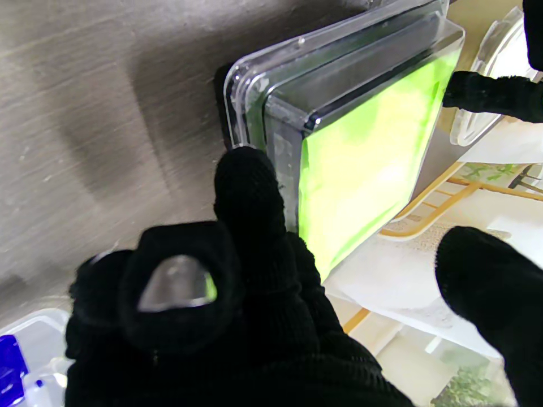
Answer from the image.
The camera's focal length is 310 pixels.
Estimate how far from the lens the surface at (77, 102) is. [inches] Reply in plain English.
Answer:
Measured from the camera, the surface at (77, 102) is 4.3 inches away.
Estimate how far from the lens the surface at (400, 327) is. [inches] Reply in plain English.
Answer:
Measured from the camera, the surface at (400, 327) is 14.5 inches away.
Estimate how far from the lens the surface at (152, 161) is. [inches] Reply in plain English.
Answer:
Measured from the camera, the surface at (152, 161) is 5.7 inches away.
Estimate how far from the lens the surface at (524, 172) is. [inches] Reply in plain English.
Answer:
Measured from the camera, the surface at (524, 172) is 18.9 inches away.
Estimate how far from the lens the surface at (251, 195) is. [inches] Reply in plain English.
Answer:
Measured from the camera, the surface at (251, 195) is 3.9 inches away.
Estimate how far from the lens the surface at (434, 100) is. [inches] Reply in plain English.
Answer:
Measured from the camera, the surface at (434, 100) is 7.5 inches away.
